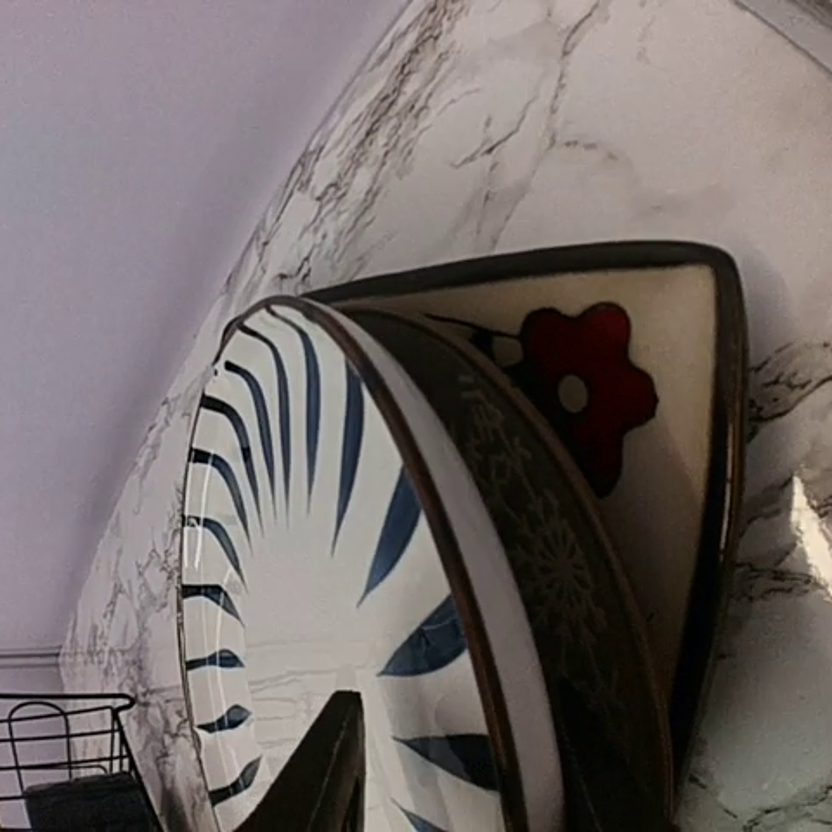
How far is it from the fingertips to the striped plate at (347, 567)?
A) 0.5 in B) 1.9 in C) 0.7 in D) 1.2 in
B)
